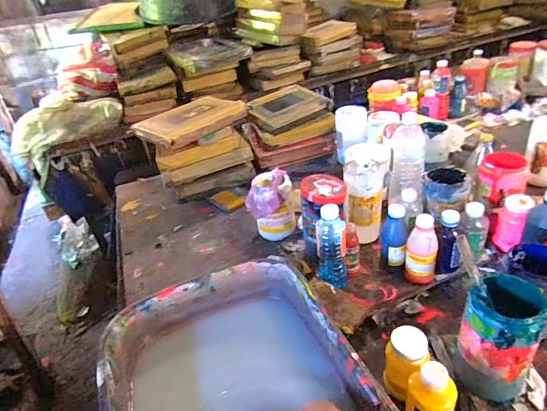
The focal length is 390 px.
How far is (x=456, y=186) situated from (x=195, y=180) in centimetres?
71.4

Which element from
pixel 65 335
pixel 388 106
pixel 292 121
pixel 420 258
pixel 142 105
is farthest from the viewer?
pixel 65 335

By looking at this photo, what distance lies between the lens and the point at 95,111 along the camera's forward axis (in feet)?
5.559

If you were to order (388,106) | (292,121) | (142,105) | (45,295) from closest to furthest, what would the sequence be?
(292,121)
(388,106)
(142,105)
(45,295)

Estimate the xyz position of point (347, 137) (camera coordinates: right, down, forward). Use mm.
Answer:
(232, -213, 1225)

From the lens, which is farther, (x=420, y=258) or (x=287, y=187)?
(x=287, y=187)

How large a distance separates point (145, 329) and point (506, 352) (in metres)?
0.523

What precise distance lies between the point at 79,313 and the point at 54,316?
179 millimetres

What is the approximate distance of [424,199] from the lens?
0.853 metres

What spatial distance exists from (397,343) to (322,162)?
81.4cm

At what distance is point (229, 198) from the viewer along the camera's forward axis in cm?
133.3

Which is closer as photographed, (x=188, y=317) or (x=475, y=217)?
(x=188, y=317)

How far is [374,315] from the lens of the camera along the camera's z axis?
72.1 centimetres

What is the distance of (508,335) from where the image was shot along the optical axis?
497mm

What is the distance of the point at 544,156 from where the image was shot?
3.267ft

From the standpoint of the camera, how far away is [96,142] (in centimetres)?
176.4

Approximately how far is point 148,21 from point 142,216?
121.6 centimetres

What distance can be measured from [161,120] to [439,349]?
3.156 feet

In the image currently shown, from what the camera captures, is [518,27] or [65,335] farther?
[518,27]

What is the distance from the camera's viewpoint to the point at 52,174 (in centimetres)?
178.8

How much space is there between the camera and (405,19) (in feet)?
6.667

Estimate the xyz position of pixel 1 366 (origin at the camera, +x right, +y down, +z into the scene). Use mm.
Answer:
(-1343, 794, 1938)

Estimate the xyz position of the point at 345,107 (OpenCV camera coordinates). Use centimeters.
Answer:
(22.8, -30.9, 124.0)
